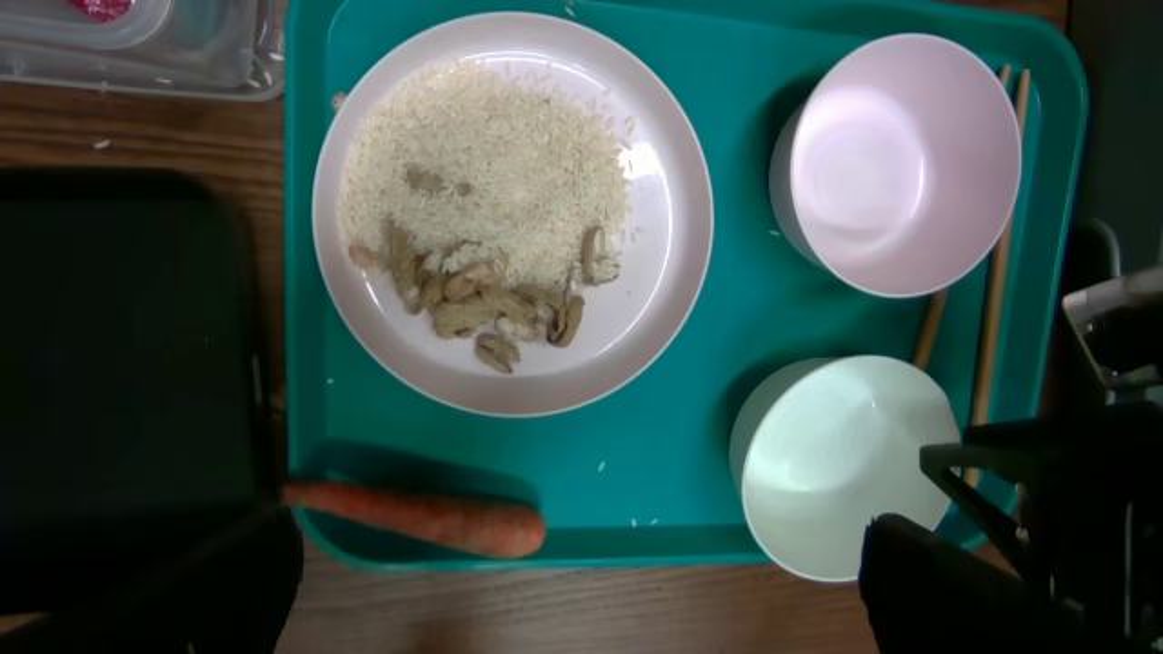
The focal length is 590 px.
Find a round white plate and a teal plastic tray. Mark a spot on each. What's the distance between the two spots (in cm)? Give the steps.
Round white plate: at (531, 46), depth ≈ 27.1 cm
Teal plastic tray: at (740, 53), depth ≈ 29.7 cm
Difference in the image plane ≈ 10.4 cm
Depth difference = 29.7 − 27.1 = 2.6 cm
Distance = √(difference in the image plane² + depth difference²) = √(10.4² + 2.6²) = 10.7 cm
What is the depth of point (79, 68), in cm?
25.4
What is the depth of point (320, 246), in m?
0.26
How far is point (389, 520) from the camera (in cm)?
28.0
